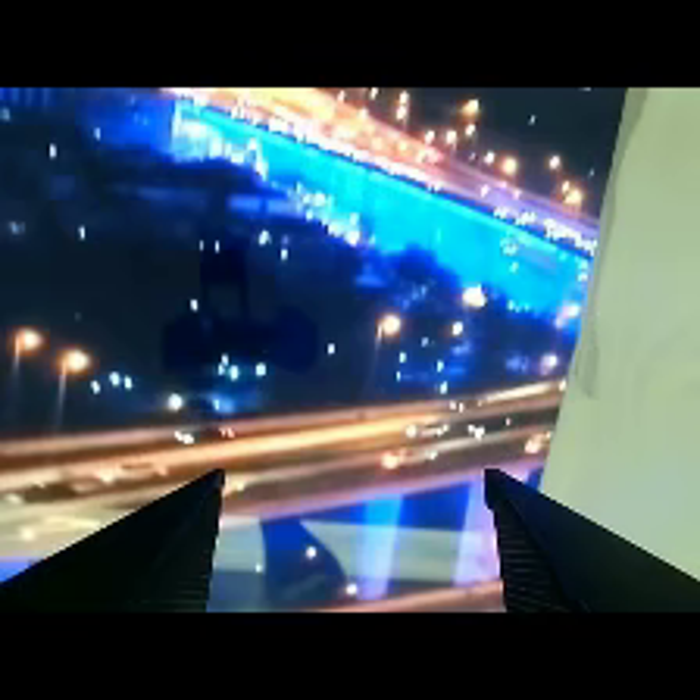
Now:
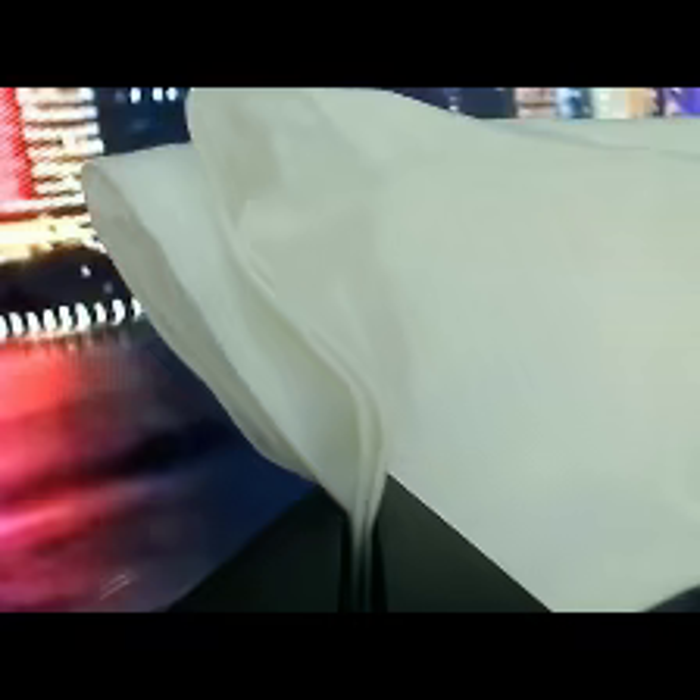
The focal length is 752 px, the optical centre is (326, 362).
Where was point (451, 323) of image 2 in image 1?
out of view
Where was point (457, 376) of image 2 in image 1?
out of view
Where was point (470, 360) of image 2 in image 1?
out of view
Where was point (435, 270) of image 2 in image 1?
out of view
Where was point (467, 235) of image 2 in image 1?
out of view
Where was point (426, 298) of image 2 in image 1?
out of view
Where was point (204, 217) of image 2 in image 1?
out of view
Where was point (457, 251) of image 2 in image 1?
out of view
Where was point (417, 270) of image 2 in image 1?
out of view
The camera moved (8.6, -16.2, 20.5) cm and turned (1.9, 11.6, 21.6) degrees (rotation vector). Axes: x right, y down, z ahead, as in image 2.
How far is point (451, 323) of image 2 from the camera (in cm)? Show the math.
Match in image 1: out of view, so can't triangulate
Depth: about 20.0 cm
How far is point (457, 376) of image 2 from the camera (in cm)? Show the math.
Match in image 1: out of view, so can't triangulate
Depth: about 19.9 cm
